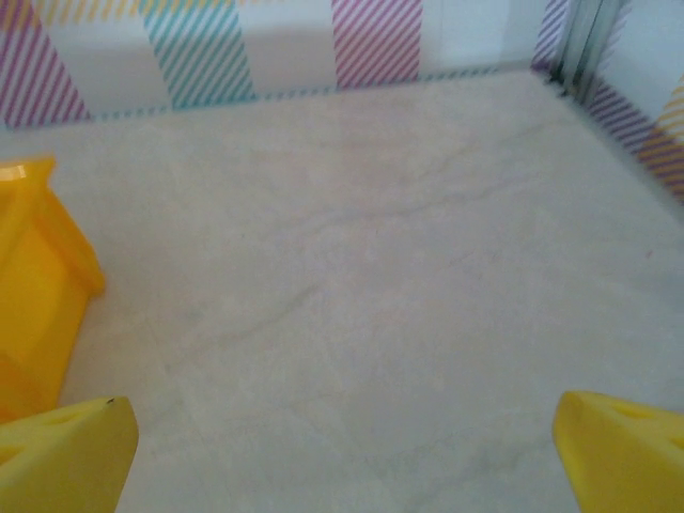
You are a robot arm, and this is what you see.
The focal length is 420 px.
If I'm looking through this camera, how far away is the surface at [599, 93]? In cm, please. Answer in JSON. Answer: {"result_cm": 43.8}
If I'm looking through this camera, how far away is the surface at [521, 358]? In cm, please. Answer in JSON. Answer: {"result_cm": 21.4}
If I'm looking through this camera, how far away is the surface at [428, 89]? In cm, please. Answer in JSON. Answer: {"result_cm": 41.2}
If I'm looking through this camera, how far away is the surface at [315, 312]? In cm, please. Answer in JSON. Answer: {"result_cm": 24.1}
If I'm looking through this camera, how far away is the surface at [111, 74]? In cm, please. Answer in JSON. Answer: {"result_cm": 41.1}
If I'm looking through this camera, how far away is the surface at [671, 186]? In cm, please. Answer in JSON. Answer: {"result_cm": 36.2}
